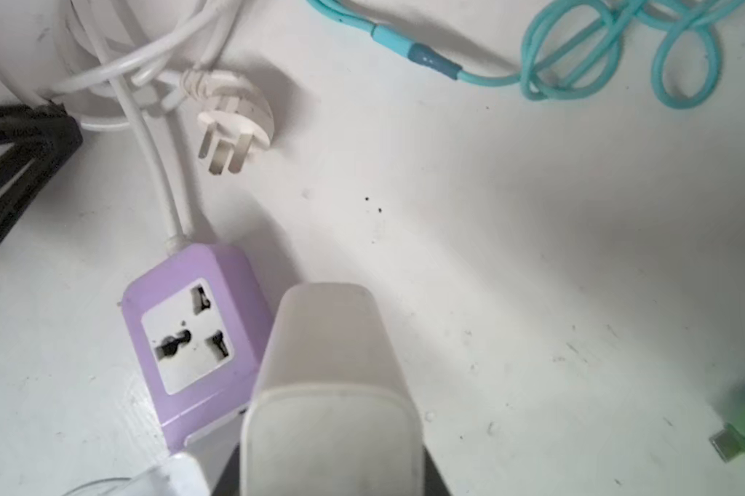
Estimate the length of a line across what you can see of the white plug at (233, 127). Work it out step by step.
True size ≈ 4.4 cm
Opposite edges: (220, 70), (242, 167)
Size in the image = √((242 − 220)² + (167 − 70)²) = 99 px
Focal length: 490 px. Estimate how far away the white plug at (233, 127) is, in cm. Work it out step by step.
Depth = focal length × true size ÷ size in the image = 490 × 4.4 ÷ 99 = 21.8 cm
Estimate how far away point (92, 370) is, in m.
0.243
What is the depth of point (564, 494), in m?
0.182
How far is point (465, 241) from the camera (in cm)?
20.6
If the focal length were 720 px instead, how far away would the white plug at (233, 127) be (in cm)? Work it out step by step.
Depth = focal length × true size ÷ size in the image = 720 × 4.4 ÷ 99 = 32.0 cm
